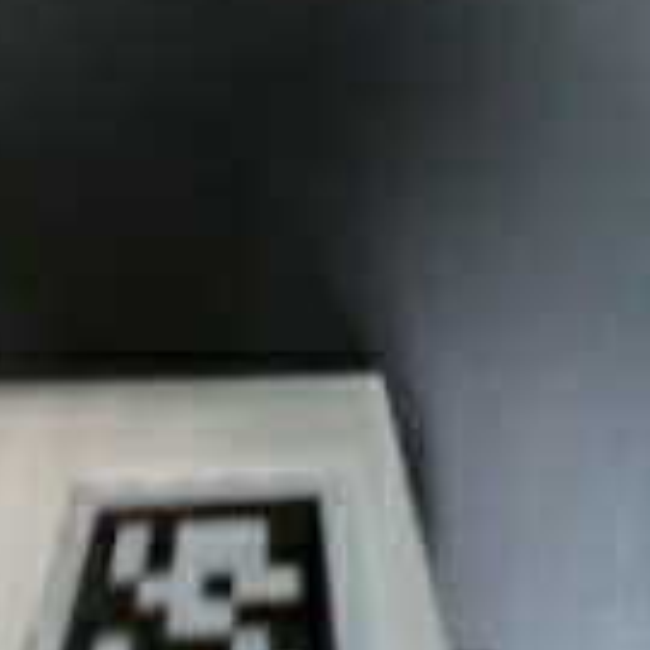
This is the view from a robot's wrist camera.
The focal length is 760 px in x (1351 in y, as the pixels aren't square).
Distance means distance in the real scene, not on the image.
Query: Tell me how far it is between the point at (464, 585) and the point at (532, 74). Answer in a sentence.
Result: It's about 1.3 inches.
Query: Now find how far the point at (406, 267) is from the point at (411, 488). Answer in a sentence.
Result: It's about 0.6 inches.
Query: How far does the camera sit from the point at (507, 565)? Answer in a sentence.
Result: I'd estimate 3.5 inches.
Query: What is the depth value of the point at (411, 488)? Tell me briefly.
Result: 3.4 inches, roughly.
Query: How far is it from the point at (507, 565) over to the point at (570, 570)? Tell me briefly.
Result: Around 0.3 inches.
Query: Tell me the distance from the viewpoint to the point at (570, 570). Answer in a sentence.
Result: The point at (570, 570) sits about 3.5 inches away.
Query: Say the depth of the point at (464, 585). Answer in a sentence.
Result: The camera is 3.5 inches from the point at (464, 585).
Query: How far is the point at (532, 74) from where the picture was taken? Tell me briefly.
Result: Roughly 3.1 inches from the viewpoint.
